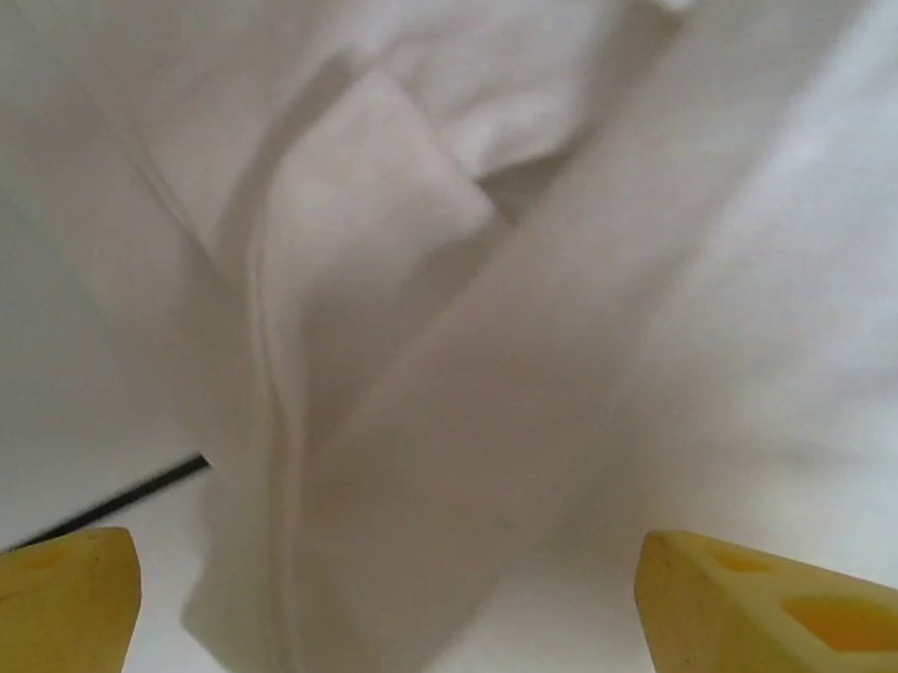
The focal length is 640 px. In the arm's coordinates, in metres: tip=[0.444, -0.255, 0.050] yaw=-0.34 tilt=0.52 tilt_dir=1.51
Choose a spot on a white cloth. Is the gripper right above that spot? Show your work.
White cloth: pixel (494, 398)
Where the gripper would land: (407, 517)
Gap right in the picture ≈ 0.016 m
Gap up in the picture ≈ 0.023 m
Picture right, in the arm's axes = (cos(yaw), sin(yaw)) = (cos(-0.34), sin(-0.34)) = (0.943, -0.333)
Picture up, in the arm's axes = (-sin(yaw), cos(yaw)) = (0.333, 0.943)
Move = gap right · picture right + gap up · picture up = 0.016 · (0.943, -0.333) + 0.023 · (0.333, 0.943) = (0.023, 0.016) m
New position = tip + move = (0.444, -0.255) + (0.023, 0.016) = (0.467, -0.239) m
Distance to move = √(0.023² + 0.016²) = 0.028 m
Lined up (within 0.02 m)? 0.028 ≥ 0.02, so no
